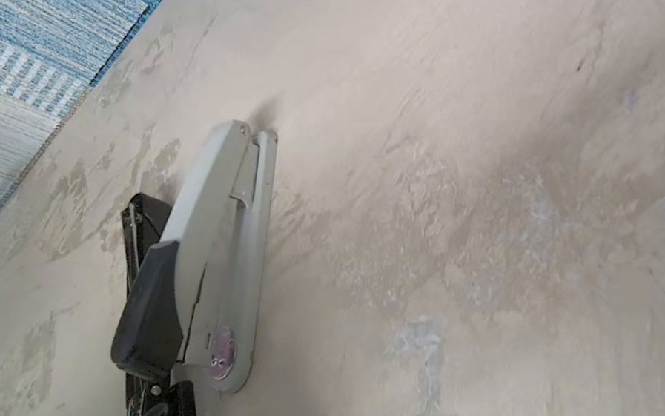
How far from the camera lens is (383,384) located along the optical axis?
0.24 meters

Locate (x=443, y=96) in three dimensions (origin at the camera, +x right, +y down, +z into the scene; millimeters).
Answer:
(59, -54, 251)

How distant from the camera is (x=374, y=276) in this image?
0.26 meters

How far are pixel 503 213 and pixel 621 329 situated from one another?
0.07 metres

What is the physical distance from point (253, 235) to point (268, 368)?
7.6cm

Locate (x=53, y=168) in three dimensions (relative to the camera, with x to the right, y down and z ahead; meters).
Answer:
(-0.311, -0.043, 0.625)

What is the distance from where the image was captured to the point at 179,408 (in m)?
0.33

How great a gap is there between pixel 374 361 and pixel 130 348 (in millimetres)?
121

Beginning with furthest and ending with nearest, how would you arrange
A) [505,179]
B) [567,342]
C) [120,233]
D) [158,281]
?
[120,233]
[158,281]
[505,179]
[567,342]

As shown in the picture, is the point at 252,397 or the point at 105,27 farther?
the point at 105,27

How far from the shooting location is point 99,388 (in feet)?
1.39

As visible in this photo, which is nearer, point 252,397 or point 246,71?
point 252,397

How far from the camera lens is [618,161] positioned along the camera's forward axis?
0.599 feet

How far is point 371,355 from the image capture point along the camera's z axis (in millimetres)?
245

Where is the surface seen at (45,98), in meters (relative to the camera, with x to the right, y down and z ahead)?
(-0.335, -0.124, 0.654)

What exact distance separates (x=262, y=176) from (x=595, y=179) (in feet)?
0.67

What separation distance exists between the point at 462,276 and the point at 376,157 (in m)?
0.08

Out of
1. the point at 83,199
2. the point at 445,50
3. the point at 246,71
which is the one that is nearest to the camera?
the point at 445,50

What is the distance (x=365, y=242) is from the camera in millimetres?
265

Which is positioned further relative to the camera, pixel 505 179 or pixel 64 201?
pixel 64 201

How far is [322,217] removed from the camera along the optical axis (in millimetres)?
293

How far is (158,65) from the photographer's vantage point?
1.640 ft

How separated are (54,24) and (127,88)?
0.13 meters
